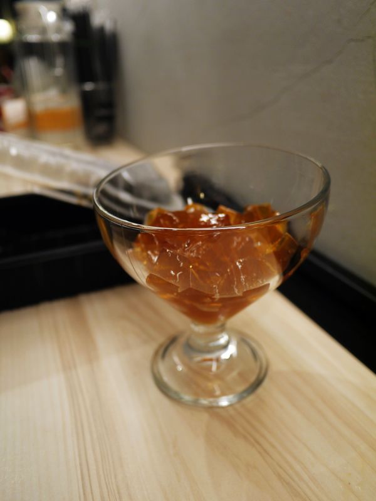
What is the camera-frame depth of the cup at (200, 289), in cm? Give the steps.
Edges: (213, 143), (213, 405)
Actual span across the line of sight ≈ 12.5 cm
Apparent span = 405 - 143 = 262 px
Focal length ≈ 410 px
Depth = focal length · actual span / apparent span = 410 · 12.5 / 262 = 19.6 cm
